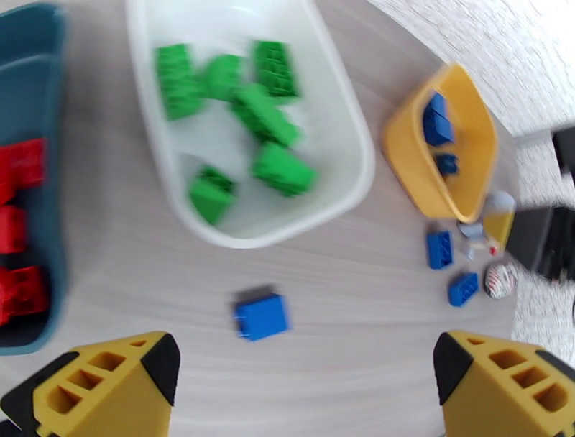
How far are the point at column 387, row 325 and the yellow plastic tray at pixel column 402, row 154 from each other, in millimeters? 198
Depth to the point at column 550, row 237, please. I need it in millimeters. 168
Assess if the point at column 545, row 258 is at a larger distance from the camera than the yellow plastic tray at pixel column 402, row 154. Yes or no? No.
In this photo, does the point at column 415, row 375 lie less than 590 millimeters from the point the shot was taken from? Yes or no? Yes.
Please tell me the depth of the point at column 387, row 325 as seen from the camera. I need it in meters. 0.330
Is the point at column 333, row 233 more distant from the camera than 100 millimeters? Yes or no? Yes.
